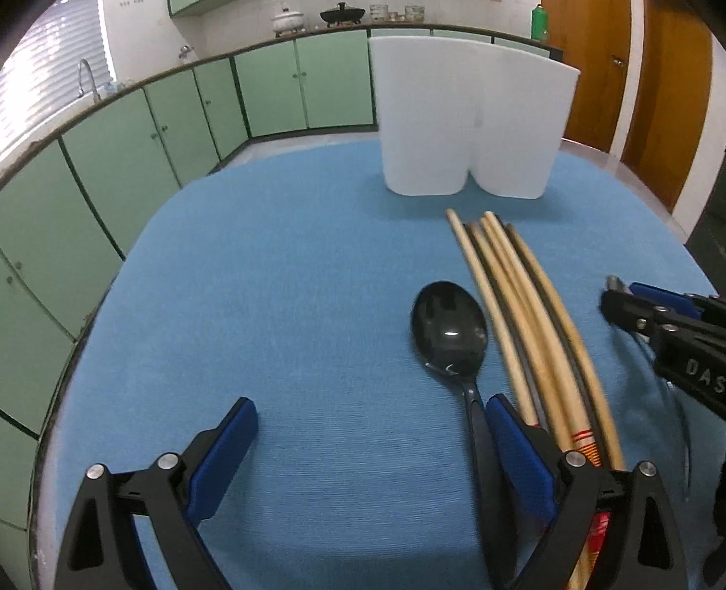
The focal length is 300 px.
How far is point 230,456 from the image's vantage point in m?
0.08

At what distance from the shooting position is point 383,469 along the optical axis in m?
0.10

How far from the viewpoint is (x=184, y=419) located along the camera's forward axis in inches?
4.54

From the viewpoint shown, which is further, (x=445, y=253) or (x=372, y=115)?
(x=372, y=115)

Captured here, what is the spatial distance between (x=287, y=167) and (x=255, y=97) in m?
1.97

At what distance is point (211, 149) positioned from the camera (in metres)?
1.48

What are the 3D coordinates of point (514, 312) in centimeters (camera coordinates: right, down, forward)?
(7.7, 0.8, 13.6)

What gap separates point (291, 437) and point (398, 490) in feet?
0.16

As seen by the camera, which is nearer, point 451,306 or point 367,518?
point 367,518

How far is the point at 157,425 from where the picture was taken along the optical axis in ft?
0.37

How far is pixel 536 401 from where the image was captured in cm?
10.8

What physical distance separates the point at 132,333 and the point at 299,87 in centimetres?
201.5

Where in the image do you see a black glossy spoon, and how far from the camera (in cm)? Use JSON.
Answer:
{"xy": [450, 325], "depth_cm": 12.0}

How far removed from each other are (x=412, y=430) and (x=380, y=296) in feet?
0.24

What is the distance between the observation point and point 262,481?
3.82 inches

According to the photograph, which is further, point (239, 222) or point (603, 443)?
point (239, 222)

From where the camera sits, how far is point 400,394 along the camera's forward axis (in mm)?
119

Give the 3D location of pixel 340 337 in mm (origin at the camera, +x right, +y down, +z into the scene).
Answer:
(-11, 20, 141)
